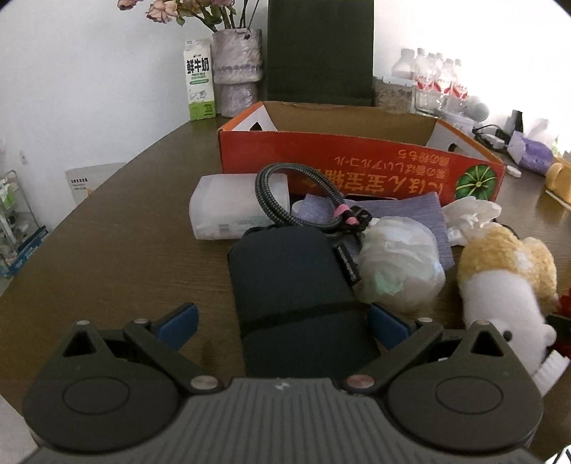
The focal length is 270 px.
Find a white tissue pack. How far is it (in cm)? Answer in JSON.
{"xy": [228, 207], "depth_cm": 21.5}
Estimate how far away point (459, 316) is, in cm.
16.3
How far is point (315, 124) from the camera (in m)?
0.443
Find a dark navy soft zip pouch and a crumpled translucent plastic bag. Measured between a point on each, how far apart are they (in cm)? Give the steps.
Dark navy soft zip pouch: at (289, 281), depth ≈ 15.0 cm
Crumpled translucent plastic bag: at (396, 260), depth ≈ 14.1 cm
Difference across the image ≈ 6.2 cm
Depth difference = 15.0 - 14.1 = 0.9 cm
Total distance = √(difference across the image² + depth difference²) = √(6.2² + 0.9²) = 6.3 cm
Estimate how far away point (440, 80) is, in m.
0.543
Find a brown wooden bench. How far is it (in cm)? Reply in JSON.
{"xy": [106, 250], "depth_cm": 23.4}
